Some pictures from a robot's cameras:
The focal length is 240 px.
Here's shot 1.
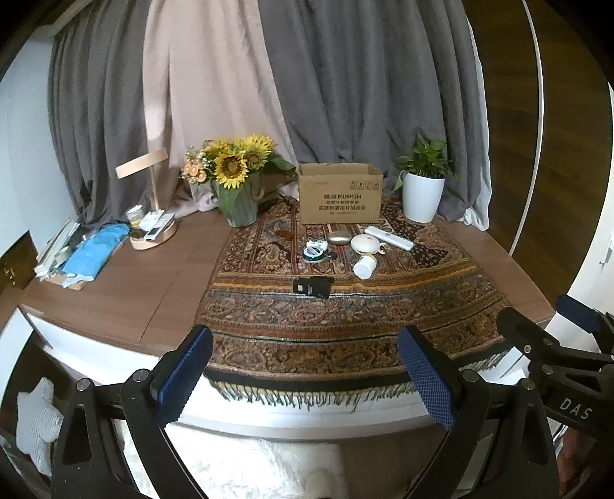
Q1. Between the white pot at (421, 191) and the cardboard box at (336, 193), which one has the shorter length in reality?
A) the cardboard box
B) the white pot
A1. B) the white pot

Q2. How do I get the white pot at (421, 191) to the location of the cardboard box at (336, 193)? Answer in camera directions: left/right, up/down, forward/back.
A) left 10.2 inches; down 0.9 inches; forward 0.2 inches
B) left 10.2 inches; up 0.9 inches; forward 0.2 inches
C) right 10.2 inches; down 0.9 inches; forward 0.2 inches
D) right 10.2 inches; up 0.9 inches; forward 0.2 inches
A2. A) left 10.2 inches; down 0.9 inches; forward 0.2 inches

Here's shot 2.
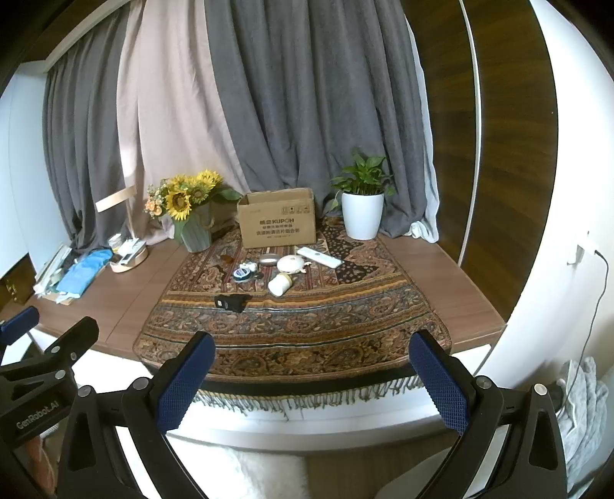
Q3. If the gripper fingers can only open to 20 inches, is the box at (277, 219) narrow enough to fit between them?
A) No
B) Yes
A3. B) Yes

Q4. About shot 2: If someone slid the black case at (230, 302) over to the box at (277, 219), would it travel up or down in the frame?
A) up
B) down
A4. A) up

